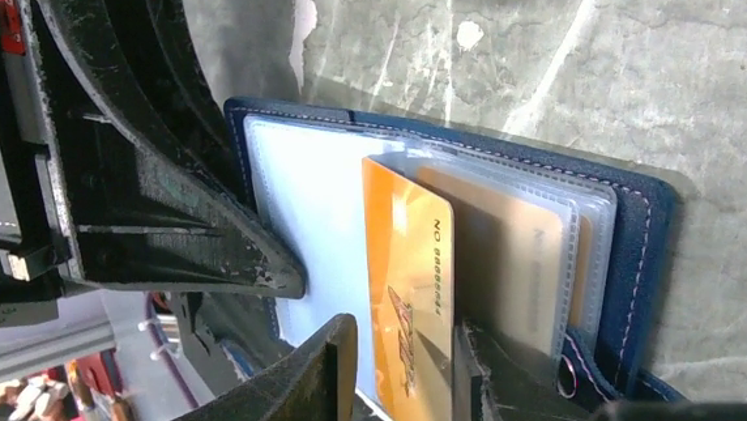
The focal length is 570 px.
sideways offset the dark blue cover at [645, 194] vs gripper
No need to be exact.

Right 0.05 meters.

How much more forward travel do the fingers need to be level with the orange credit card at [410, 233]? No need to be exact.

0.02 meters.

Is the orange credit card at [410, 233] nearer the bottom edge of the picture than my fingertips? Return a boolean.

False.

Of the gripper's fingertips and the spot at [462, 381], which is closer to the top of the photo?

The gripper's fingertips.

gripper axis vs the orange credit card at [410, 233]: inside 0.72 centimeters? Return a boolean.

False

